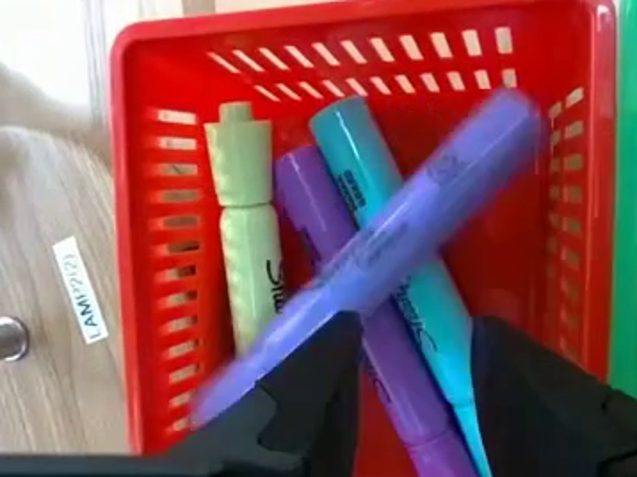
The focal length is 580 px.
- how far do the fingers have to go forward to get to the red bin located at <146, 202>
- 4.6cm along the approach axis.
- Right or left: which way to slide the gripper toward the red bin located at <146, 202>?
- left
